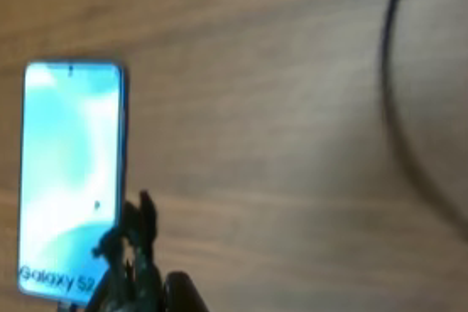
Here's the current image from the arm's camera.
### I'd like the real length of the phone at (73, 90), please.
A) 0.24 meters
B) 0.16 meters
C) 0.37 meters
B)

